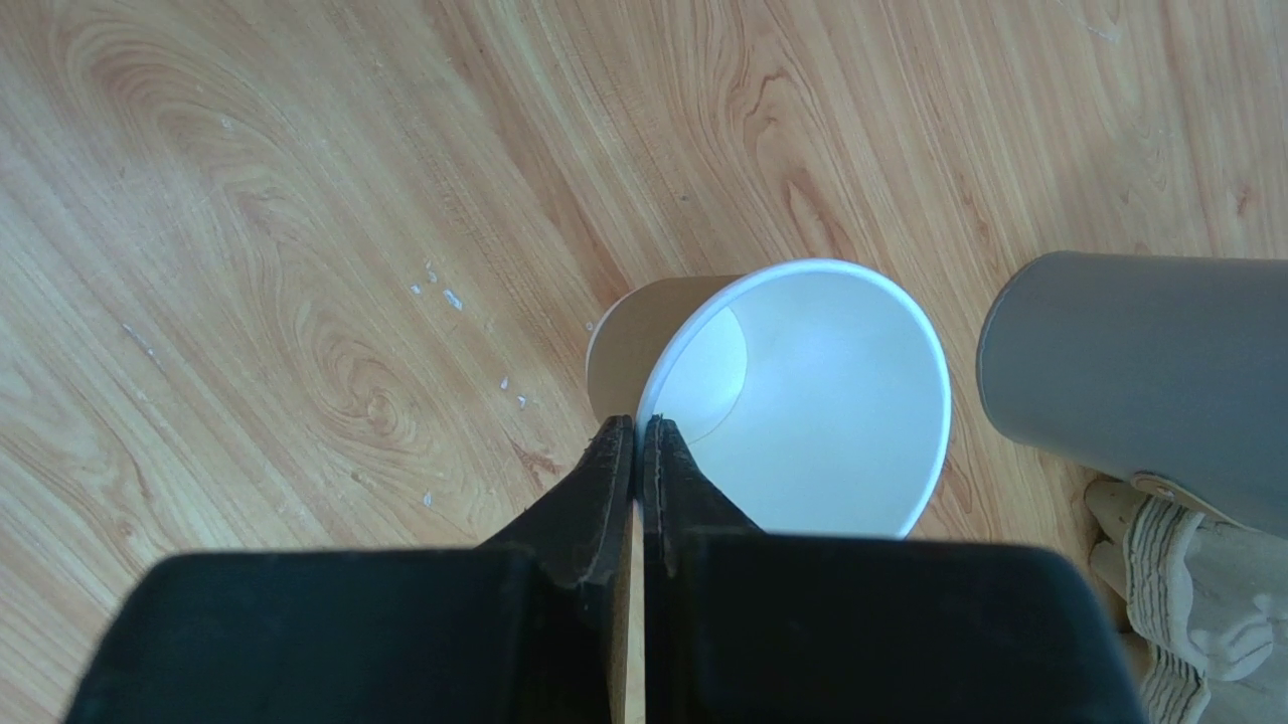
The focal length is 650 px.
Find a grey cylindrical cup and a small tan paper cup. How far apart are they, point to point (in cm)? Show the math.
Grey cylindrical cup: pixel (1149, 377), depth ≈ 25.4 cm
Small tan paper cup: pixel (817, 407), depth ≈ 18.8 cm
Offset across the image ≈ 15.1 cm
Depth offset = 25.4 - 18.8 = 6.6 cm
Distance = √(offset across the image² + depth offset²) = √(15.1² + 6.6²) = 16.5 cm
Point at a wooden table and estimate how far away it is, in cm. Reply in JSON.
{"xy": [273, 227], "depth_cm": 22.1}
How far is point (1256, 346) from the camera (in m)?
0.224
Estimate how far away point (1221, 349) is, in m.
0.233
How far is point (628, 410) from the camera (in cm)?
15.6
